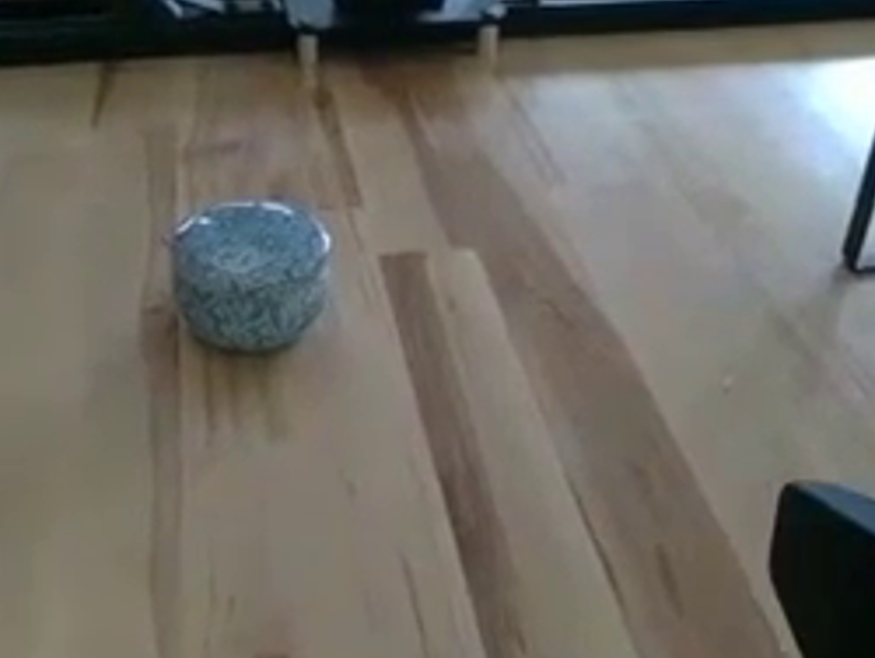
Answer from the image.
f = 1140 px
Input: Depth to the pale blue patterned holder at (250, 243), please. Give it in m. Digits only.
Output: 0.442
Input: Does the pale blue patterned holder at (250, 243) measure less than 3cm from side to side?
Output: nope
